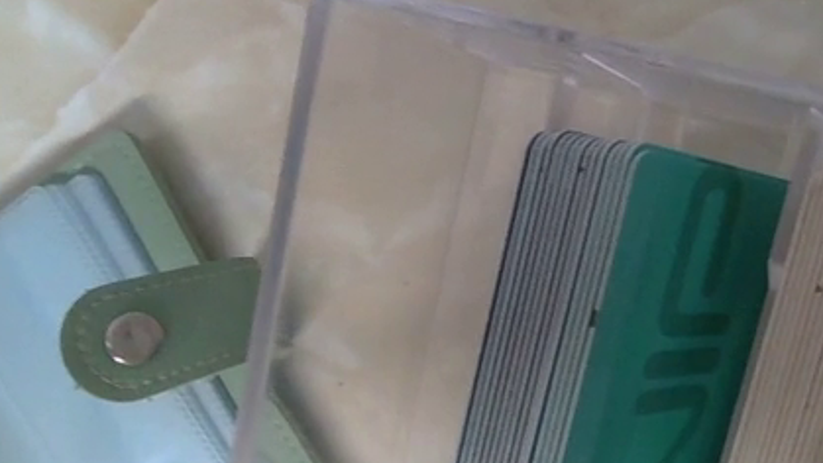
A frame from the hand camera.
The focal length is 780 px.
Query: Approaching the credit cards at (662,360) to sweep it apart from the tab clasp: come at it from the left or right, in camera terms?
[A] right
[B] left
Result: B
Query: Which of the two gets the smaller horizontal pixel coordinate, the credit cards at (662,360) or the tab clasp?
[A] the credit cards
[B] the tab clasp
Result: B
